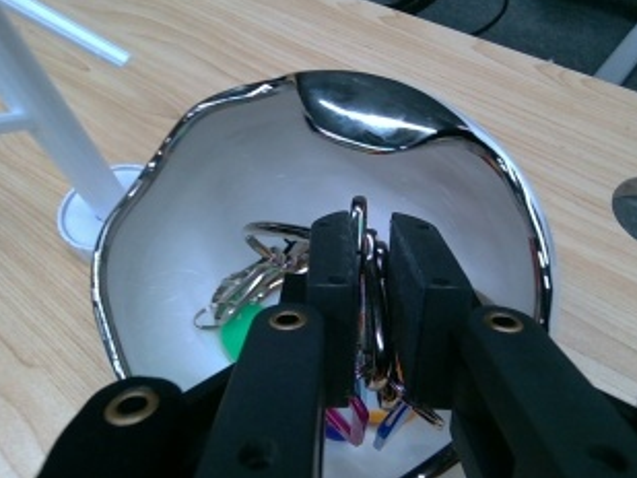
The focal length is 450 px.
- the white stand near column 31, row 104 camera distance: 18cm
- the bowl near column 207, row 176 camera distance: 16cm
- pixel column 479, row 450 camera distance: 7cm
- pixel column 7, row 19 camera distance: 16cm
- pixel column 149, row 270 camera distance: 15cm
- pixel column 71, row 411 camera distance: 20cm
